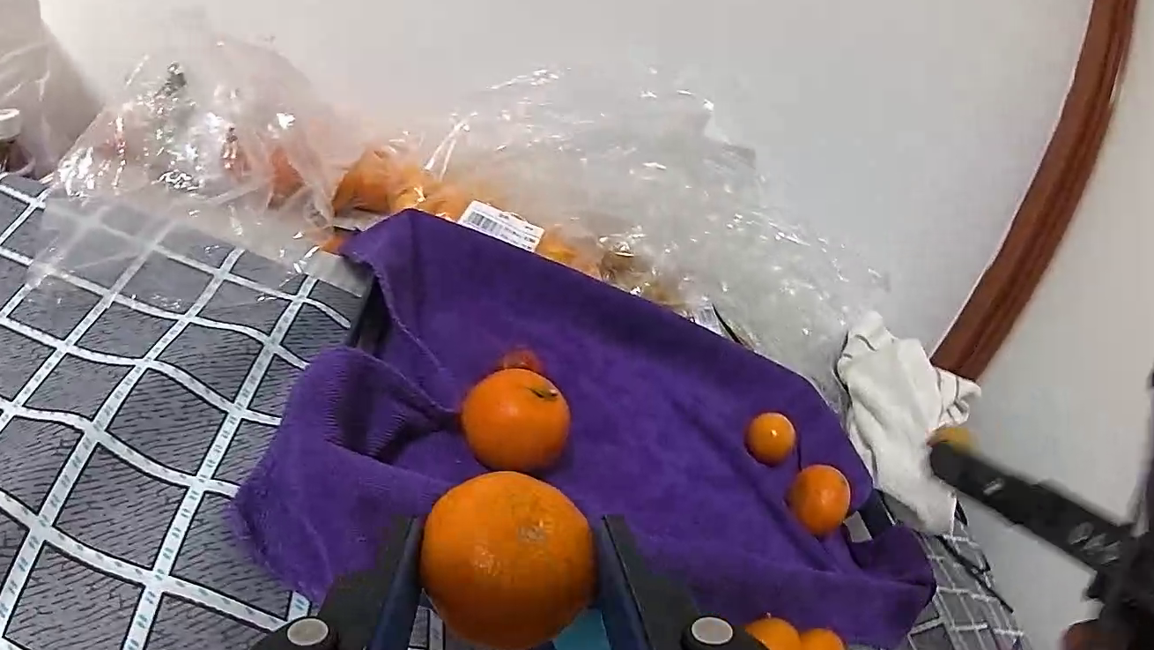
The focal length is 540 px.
### If the orange @ [508, 549] had to go to where the purple towel @ [362, 481] is, what would the move be in the camera's left/right, up/down and forward/back directions? (Unit: centimeters) Positive means right and down and forward. Answer in JSON.
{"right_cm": -4.0, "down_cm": -0.6, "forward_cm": 4.1}

### Looking at this image, is the orange @ [508, 549] too wide for a gripper whose fingers open to 5 centimeters? Answer in JSON.
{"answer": false}

